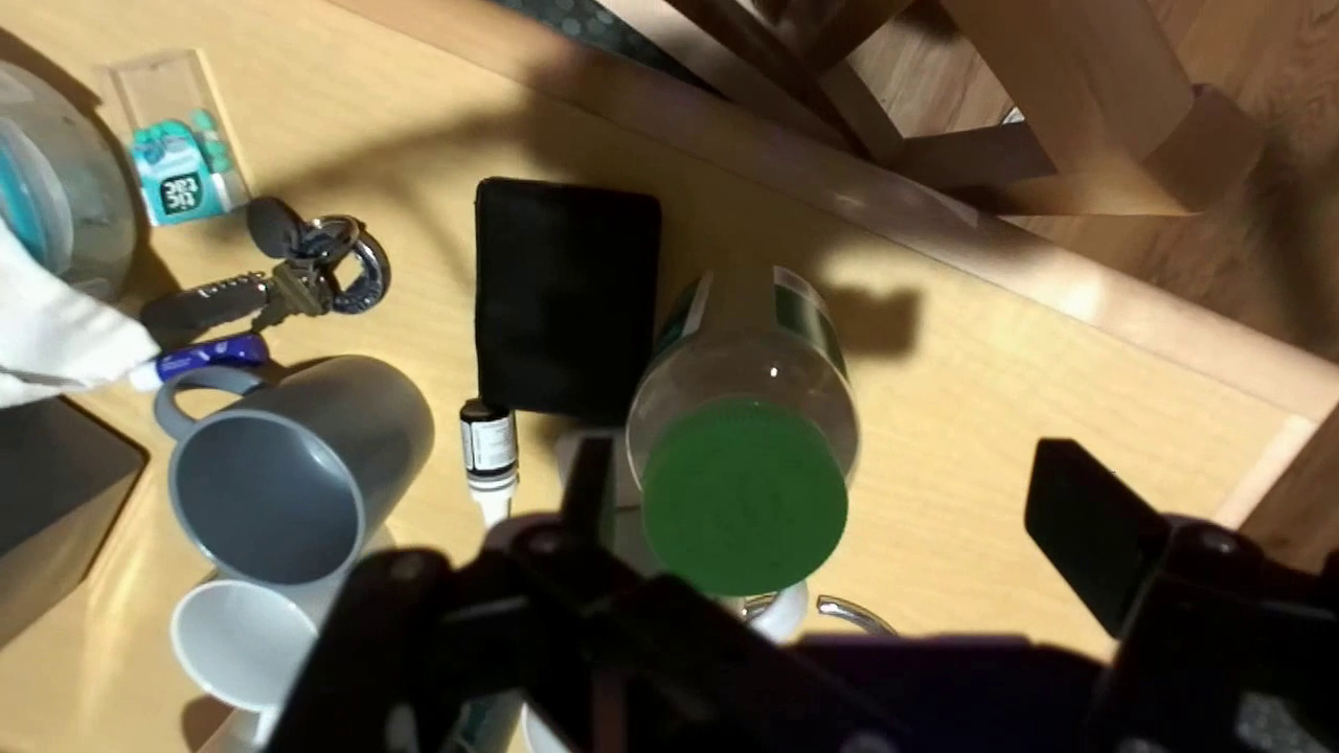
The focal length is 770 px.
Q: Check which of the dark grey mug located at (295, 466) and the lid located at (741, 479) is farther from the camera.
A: dark grey mug
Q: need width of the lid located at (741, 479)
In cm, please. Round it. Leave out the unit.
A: 6
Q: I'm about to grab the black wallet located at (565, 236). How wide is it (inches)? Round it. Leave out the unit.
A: 3
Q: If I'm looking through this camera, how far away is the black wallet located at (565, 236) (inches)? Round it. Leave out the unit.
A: 13
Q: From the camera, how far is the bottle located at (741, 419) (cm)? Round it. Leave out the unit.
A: 21
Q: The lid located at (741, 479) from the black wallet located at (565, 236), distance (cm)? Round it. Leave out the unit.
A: 17
